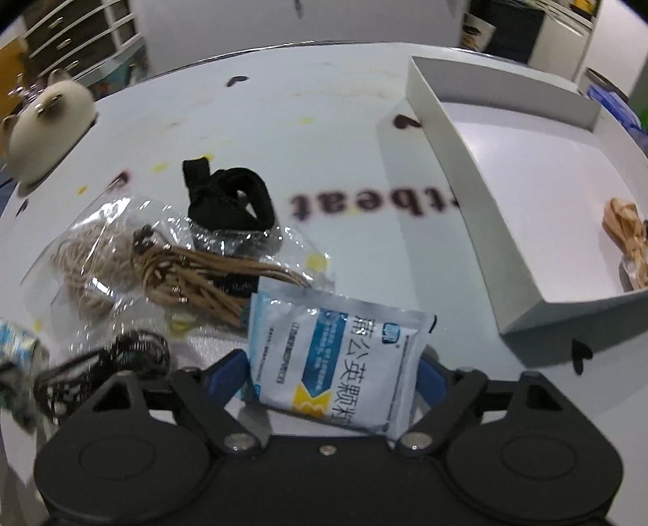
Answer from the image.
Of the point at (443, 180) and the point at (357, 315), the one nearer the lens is the point at (357, 315).
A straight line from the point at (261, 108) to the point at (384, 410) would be 29.9 cm long.
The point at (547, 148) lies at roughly 24.6 cm from the camera.
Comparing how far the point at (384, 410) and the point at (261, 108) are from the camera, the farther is the point at (261, 108).
